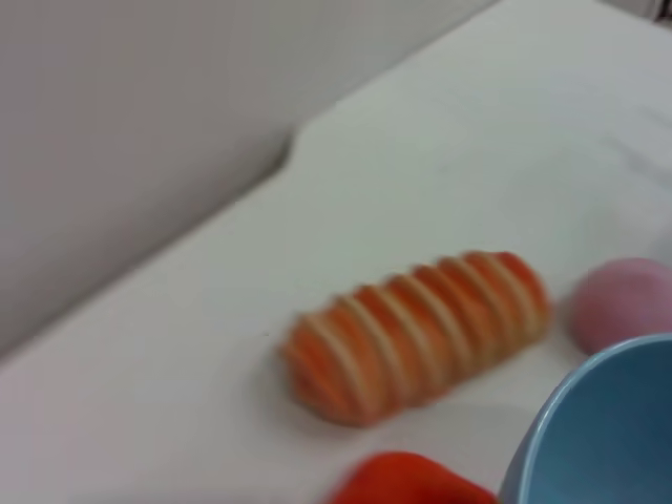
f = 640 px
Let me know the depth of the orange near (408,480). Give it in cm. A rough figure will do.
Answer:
around 23 cm
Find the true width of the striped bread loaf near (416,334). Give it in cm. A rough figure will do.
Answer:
around 6 cm
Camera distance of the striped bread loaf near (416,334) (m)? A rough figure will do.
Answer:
around 0.30 m
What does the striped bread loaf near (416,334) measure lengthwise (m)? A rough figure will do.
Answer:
around 0.14 m
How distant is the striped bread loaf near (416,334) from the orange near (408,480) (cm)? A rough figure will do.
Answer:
around 8 cm
